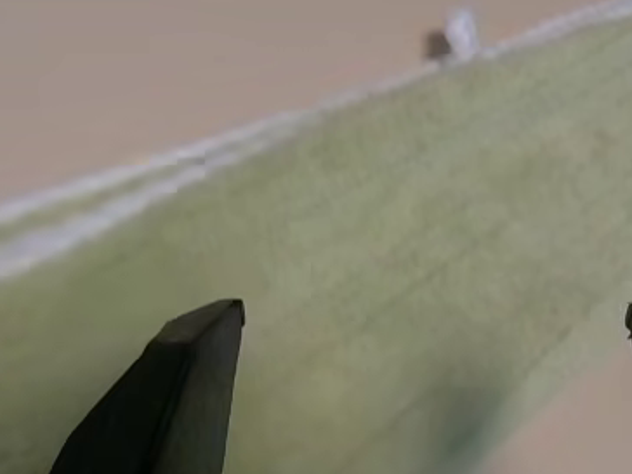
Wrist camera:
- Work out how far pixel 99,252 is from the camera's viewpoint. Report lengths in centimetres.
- Looks like 17.6cm.
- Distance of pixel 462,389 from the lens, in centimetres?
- Pixel 462,389 sits about 17.7cm away.
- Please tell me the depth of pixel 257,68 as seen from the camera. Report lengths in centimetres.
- Roughly 22.7cm.
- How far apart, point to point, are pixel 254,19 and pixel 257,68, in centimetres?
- 2.3cm
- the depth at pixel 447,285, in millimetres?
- That's 192mm.
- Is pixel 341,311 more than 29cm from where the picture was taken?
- no
